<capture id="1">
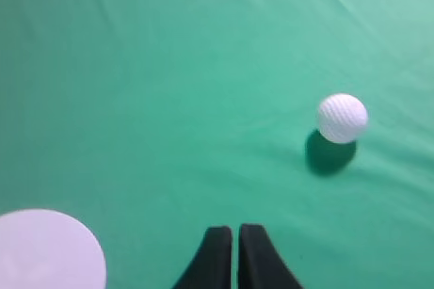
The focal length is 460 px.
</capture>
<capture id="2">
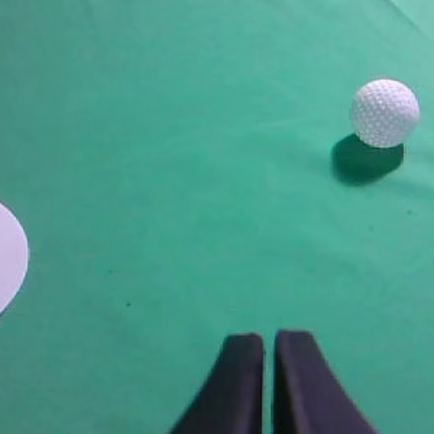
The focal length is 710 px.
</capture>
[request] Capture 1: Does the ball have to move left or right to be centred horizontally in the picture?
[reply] left
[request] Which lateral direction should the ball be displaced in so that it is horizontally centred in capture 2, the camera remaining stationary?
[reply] left
